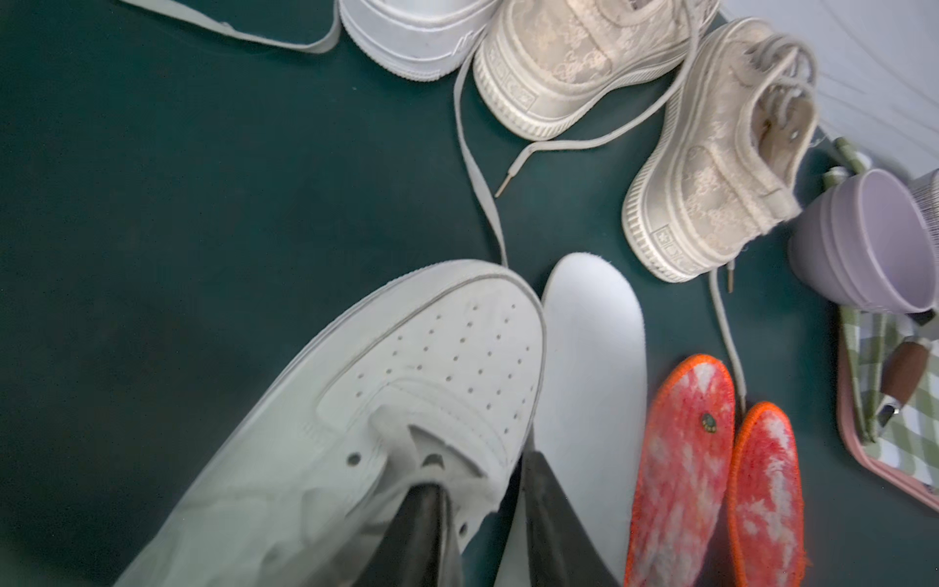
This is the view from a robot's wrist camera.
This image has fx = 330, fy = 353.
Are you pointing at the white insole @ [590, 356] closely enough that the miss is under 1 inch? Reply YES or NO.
NO
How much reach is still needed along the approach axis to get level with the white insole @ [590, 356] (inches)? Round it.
4
